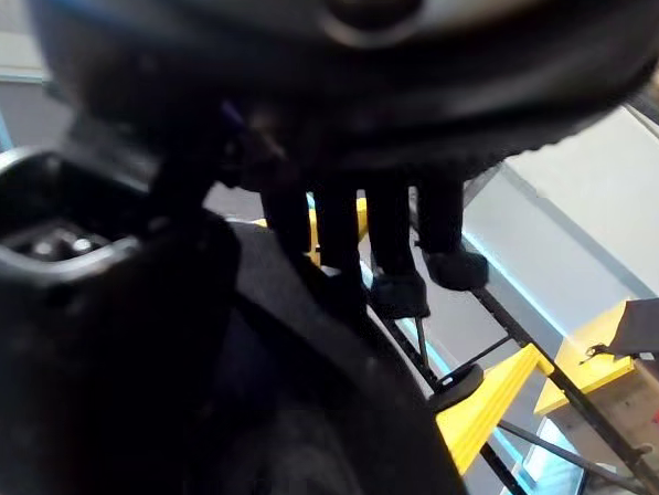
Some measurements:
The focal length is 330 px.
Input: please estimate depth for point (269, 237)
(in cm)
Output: 8.7 centimetres
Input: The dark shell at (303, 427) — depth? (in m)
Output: 0.073 metres
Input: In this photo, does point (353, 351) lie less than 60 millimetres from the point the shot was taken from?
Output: No
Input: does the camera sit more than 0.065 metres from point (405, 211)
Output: Yes
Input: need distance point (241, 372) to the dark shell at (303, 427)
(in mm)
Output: 19 millimetres
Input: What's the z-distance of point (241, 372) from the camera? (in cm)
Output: 6.9 centimetres
